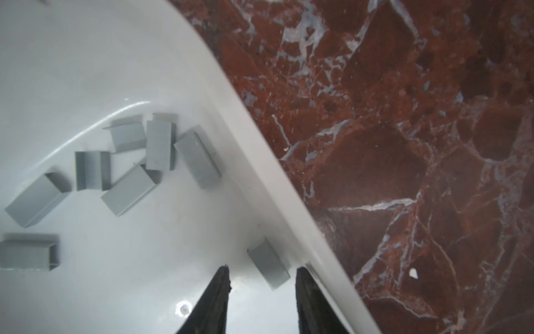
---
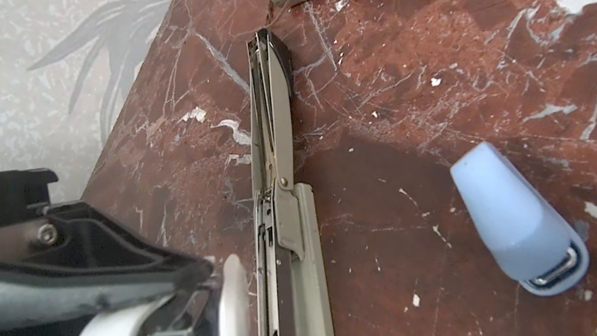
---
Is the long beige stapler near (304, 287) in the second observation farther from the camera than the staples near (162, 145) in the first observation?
yes
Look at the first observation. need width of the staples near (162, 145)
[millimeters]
14 mm
